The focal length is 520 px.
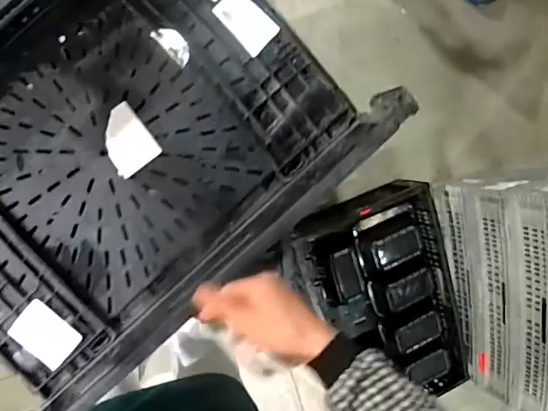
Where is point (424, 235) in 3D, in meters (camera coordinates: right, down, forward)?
(0.395, 0.070, 1.322)

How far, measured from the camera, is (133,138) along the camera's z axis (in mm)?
631

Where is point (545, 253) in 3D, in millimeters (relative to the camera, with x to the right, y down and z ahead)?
(627, 90, 1075)

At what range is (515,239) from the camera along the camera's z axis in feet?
3.830

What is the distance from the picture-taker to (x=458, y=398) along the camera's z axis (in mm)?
1728

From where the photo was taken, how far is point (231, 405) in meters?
0.719

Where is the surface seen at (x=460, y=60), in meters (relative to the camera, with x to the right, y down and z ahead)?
(0.597, -0.461, 1.534)

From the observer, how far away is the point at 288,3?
1.282m

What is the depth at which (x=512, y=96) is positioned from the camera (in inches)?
61.54

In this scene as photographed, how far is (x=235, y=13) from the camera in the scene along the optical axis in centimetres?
63.9

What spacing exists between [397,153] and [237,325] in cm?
111.7

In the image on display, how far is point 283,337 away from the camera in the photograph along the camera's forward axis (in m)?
0.453

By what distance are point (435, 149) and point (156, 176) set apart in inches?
42.78

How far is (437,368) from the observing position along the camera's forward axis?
4.721ft
